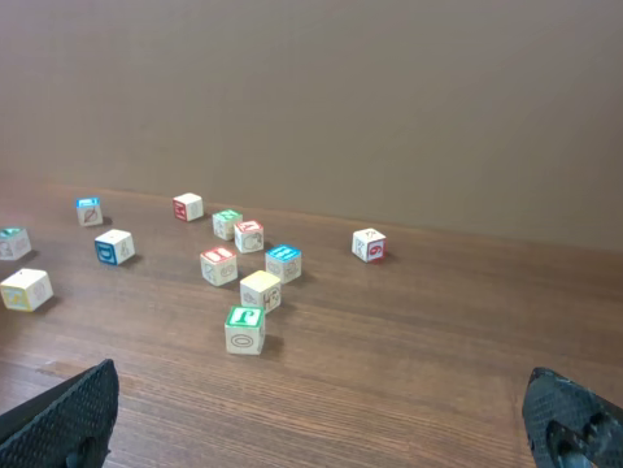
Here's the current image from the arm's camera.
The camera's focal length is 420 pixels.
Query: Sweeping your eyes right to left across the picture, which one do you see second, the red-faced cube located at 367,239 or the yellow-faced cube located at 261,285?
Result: the yellow-faced cube
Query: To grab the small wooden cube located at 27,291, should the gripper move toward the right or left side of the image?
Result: left
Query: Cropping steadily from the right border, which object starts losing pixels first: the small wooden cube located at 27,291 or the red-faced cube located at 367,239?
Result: the red-faced cube
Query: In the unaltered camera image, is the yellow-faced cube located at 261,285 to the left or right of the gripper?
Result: left
